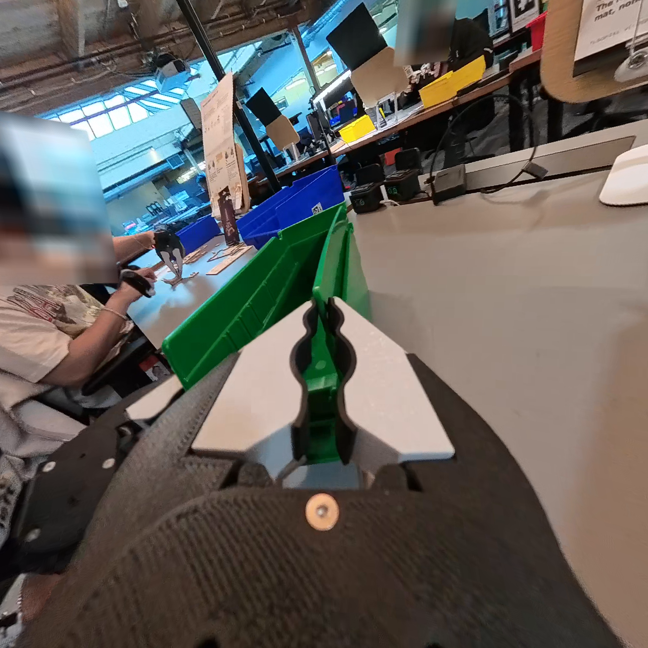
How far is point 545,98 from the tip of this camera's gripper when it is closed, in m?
2.307

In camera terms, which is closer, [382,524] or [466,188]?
[382,524]

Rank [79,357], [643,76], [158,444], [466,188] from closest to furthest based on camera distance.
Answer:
[158,444] < [643,76] < [466,188] < [79,357]

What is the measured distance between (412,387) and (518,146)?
2.251 metres

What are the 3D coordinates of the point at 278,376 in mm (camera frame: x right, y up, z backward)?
(-14, -16, -84)

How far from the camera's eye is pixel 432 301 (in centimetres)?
33.6

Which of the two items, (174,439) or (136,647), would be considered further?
(174,439)

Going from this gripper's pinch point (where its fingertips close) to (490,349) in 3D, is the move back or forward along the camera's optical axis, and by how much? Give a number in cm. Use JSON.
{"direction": "forward", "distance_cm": 9.9}

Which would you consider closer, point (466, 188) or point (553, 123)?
point (466, 188)

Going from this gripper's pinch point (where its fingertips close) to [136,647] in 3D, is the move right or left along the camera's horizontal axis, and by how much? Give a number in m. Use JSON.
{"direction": "left", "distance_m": 0.025}

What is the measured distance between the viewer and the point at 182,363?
170mm

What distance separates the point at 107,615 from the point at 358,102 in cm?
329.9

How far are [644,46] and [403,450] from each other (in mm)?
413

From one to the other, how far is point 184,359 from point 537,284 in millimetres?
337

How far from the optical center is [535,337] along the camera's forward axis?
0.789 ft

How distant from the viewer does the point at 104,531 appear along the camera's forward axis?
0.166 feet

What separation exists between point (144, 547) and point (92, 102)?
7.174m

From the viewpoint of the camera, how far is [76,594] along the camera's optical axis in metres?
0.043

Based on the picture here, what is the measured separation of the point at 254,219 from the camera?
857 mm

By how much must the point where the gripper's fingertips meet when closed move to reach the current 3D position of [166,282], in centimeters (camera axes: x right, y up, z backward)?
(-61.8, 15.0, -91.7)

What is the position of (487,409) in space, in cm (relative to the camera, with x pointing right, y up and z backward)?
(12.8, -6.7, -21.3)

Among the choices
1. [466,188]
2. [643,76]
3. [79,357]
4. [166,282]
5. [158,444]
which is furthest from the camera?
[166,282]

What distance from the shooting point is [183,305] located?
77.1cm

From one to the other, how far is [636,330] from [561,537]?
169 mm

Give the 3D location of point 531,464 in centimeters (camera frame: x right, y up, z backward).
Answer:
(13.4, -9.1, -17.6)

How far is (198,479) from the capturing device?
0.058m

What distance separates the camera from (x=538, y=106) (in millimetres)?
2197
